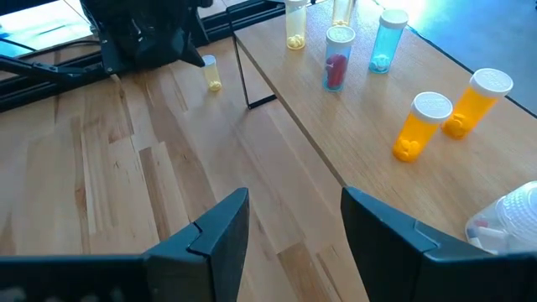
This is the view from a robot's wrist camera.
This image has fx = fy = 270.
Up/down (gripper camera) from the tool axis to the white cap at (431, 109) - up
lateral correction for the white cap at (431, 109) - right
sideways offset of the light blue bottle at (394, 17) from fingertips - right: 0.10 meters
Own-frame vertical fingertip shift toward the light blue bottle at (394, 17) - up
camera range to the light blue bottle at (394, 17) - 0.26 meters
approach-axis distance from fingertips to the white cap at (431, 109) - 0.09 meters
